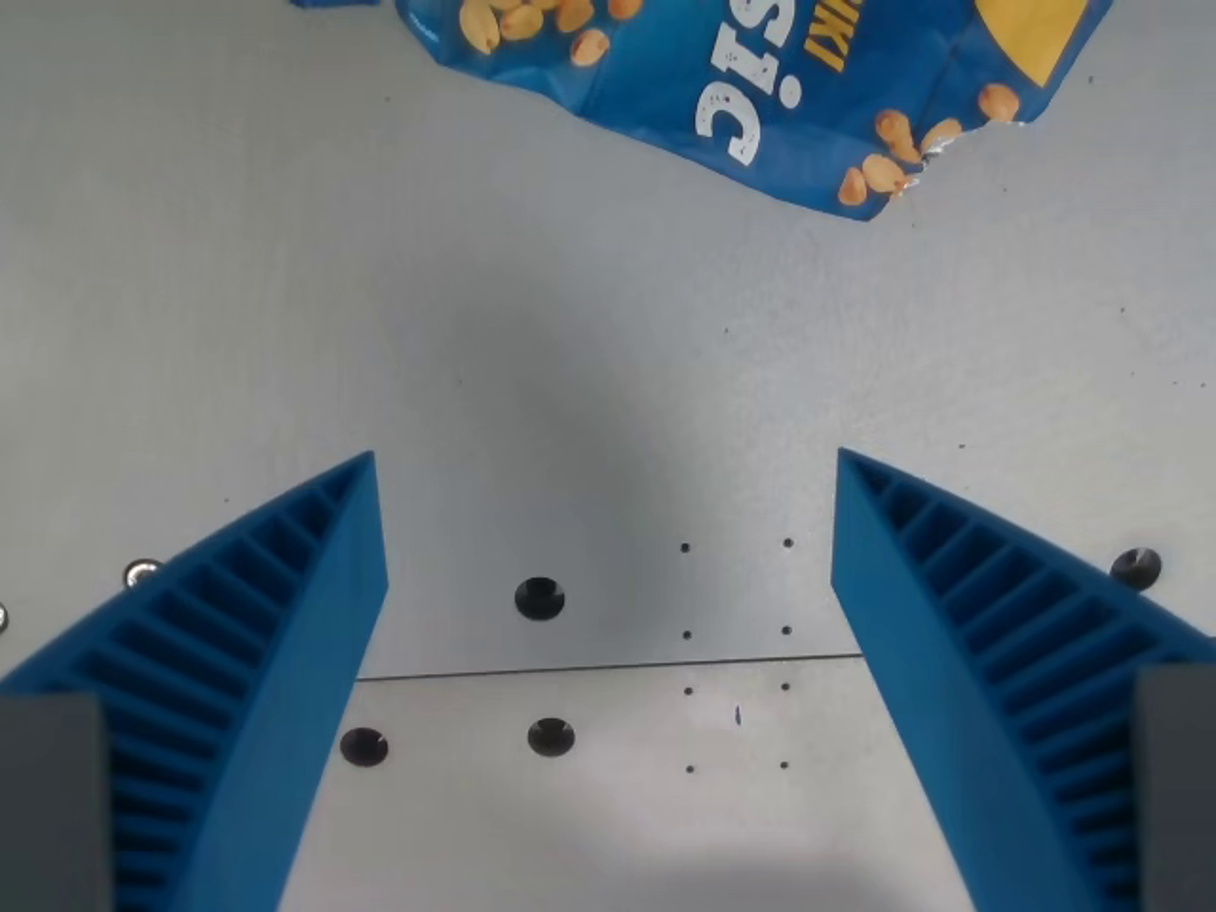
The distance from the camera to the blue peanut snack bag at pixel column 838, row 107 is 314 millimetres.
